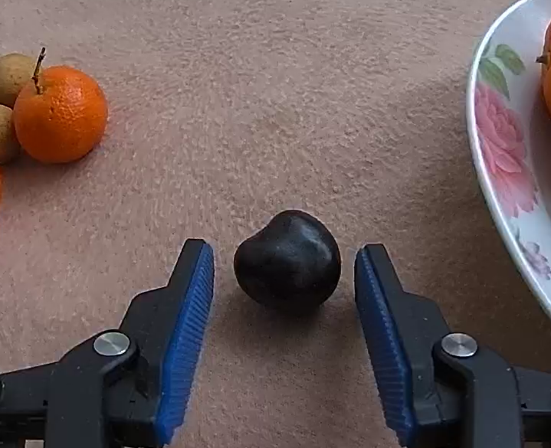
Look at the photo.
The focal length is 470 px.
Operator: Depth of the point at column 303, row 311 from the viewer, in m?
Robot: The camera is 0.125 m from the point at column 303, row 311.
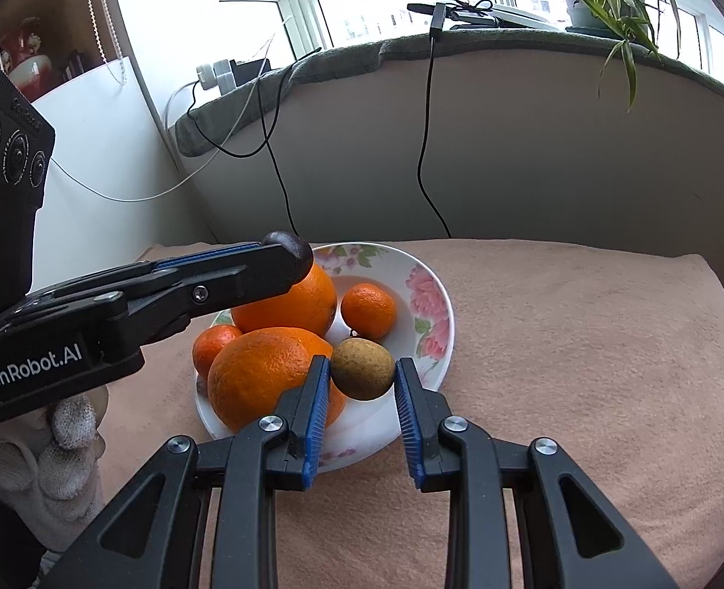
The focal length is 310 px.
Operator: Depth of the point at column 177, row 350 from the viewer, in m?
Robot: The camera is 0.257 m from the point at column 177, row 350.
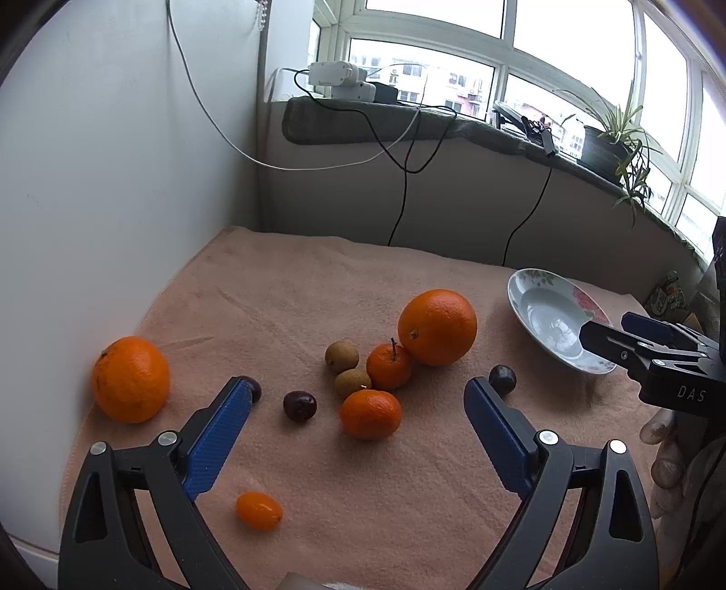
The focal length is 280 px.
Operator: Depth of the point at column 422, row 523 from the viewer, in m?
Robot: The camera is 0.134 m from the point at column 422, row 523.
